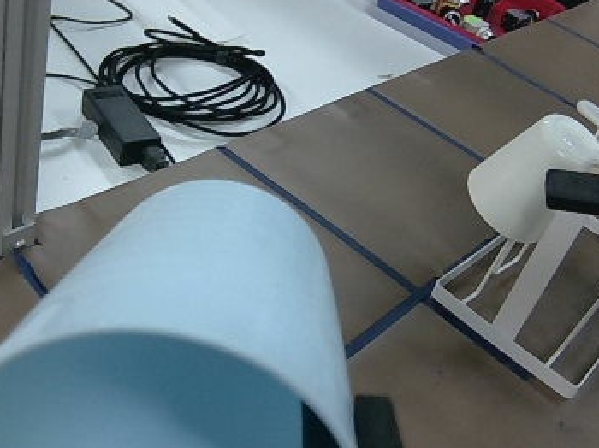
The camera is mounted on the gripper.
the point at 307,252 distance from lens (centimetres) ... 18.7
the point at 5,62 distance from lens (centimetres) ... 46.7
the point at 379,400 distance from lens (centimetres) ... 15.9
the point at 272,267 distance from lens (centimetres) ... 16.1
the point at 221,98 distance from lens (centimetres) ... 94.4
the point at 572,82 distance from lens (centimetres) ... 106.7
